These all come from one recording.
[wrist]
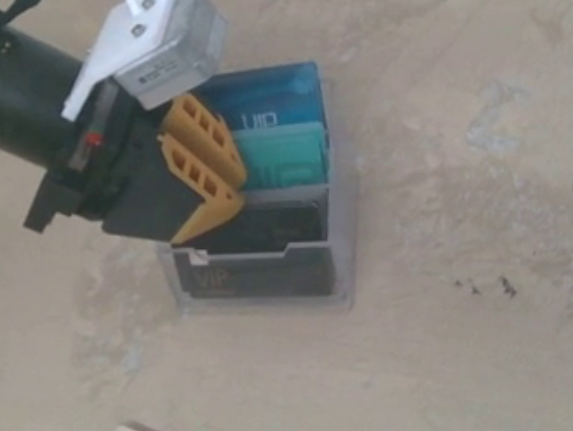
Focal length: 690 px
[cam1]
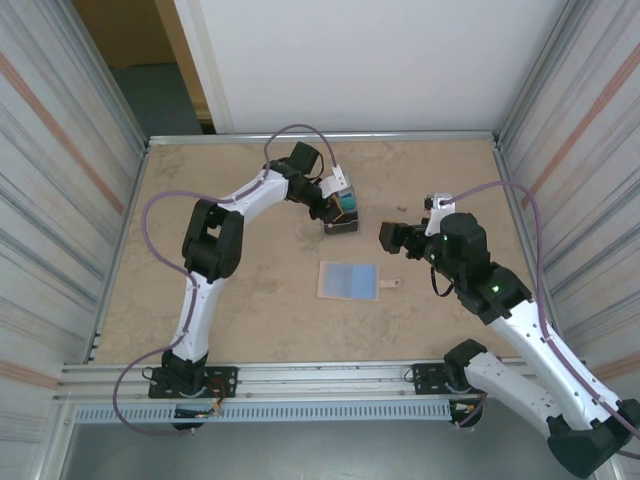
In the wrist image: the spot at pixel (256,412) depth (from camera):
371 mm
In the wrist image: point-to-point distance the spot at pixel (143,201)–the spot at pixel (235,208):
51 mm
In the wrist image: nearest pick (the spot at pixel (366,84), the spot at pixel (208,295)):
The spot at pixel (208,295)
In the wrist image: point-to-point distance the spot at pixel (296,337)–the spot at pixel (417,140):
146 mm
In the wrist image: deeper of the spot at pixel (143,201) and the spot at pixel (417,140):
The spot at pixel (417,140)
